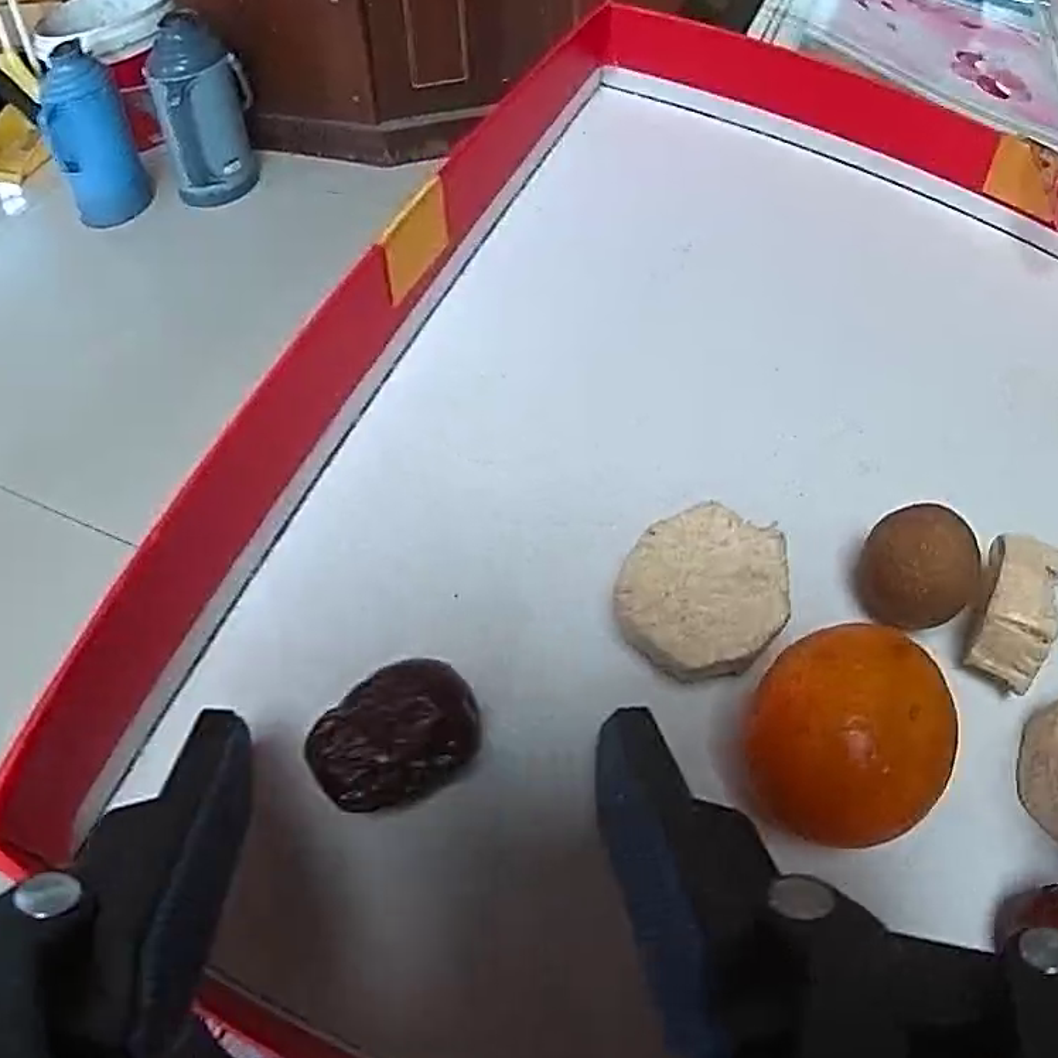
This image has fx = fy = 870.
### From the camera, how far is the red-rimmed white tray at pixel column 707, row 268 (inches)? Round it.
The red-rimmed white tray at pixel column 707, row 268 sits about 8 in away.

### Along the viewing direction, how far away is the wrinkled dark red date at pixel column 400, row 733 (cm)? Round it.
Roughly 12 cm.

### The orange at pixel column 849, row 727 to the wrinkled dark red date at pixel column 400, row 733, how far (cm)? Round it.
My estimate is 6 cm.

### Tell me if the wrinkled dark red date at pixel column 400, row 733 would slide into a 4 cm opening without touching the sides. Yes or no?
Yes

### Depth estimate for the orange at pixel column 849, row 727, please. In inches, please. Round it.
It's 4 in away.

